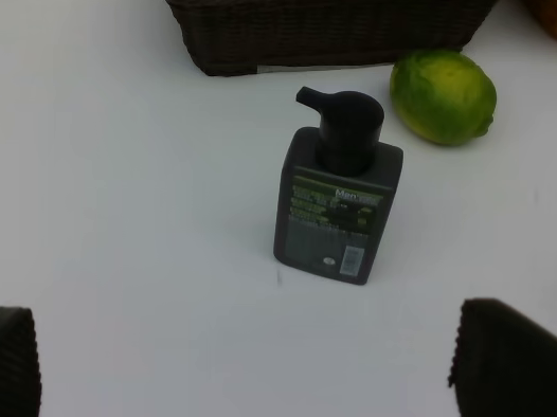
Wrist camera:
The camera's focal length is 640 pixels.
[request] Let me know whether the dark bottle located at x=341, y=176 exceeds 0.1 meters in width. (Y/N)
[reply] N.
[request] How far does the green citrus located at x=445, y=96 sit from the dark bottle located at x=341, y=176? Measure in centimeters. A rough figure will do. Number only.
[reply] 16
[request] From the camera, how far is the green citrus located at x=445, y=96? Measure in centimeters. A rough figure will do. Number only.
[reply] 46
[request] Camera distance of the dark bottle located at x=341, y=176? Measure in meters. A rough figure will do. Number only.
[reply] 0.35
